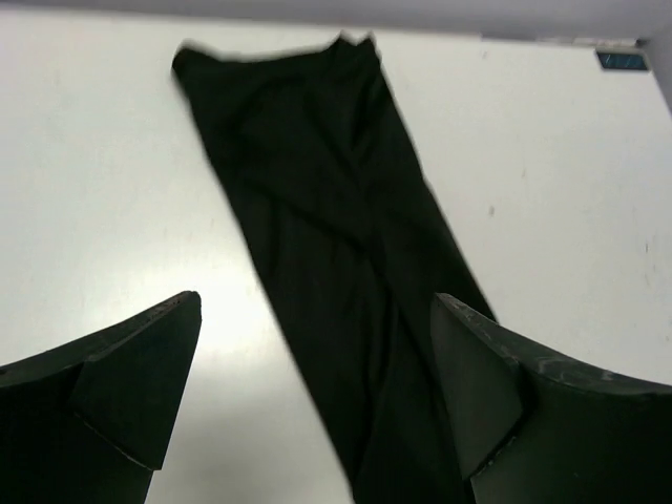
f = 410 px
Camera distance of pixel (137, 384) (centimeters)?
10.2

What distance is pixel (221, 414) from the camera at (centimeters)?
29.8

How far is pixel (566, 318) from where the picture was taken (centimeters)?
43.2

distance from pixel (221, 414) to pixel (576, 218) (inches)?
17.3

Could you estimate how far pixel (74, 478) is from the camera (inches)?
3.1

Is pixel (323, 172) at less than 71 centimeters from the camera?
Yep

